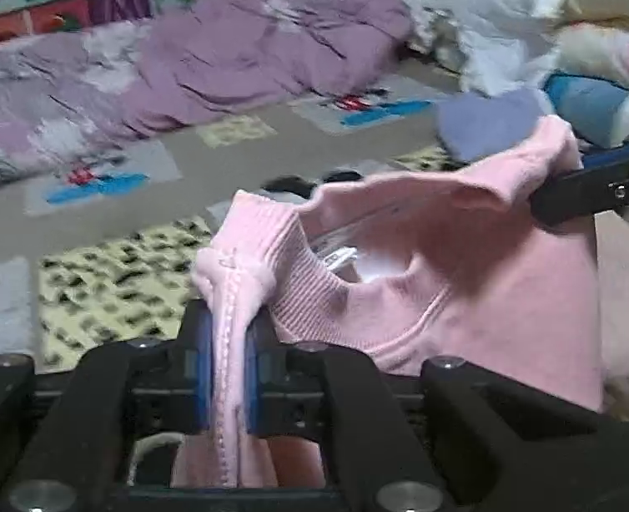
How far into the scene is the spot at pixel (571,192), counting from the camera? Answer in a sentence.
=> From where the picture was taken, the spot at pixel (571,192) is about 0.239 metres away.
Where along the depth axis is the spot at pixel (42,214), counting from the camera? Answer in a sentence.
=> From the look of it, the spot at pixel (42,214) is 1.026 metres from the camera.
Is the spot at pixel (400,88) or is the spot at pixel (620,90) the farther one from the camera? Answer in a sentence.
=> For the spot at pixel (400,88) versus the spot at pixel (620,90), the deeper object is the spot at pixel (400,88).
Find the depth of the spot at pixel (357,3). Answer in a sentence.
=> From the lens, the spot at pixel (357,3) is about 1.407 metres away.
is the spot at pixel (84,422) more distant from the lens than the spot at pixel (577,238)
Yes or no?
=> No
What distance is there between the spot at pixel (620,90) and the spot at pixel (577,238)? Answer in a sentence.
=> The Euclidean distance from the spot at pixel (620,90) to the spot at pixel (577,238) measures 0.765 metres.
